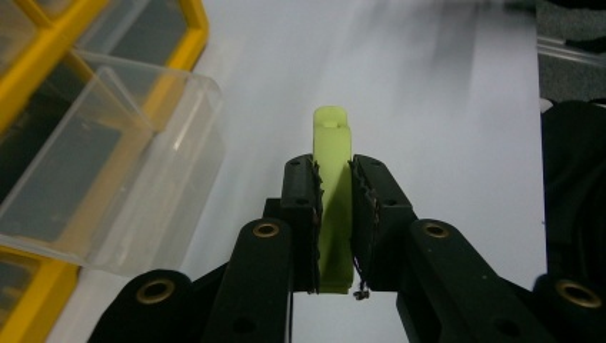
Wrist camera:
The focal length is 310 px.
I want to know how far the point at (26, 293) is from the camera.
A: 205 mm
B: 126 mm
C: 541 mm
D: 333 mm
A

Which is at a greater distance from the camera, the point at (259, 60) or the point at (93, 16)?
A: the point at (259, 60)
B: the point at (93, 16)
A

depth of the point at (126, 185)
A: 131 mm
B: 251 mm
C: 69 mm
B

